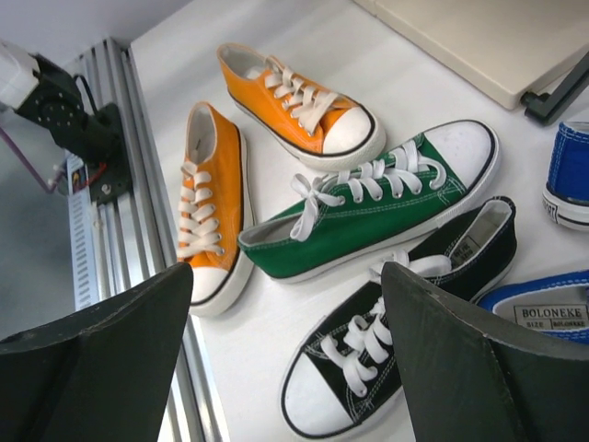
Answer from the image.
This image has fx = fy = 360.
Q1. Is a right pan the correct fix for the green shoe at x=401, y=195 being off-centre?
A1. yes

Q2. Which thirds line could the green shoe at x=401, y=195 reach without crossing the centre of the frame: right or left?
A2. right

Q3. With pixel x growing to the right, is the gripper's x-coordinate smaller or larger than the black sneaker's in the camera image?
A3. smaller

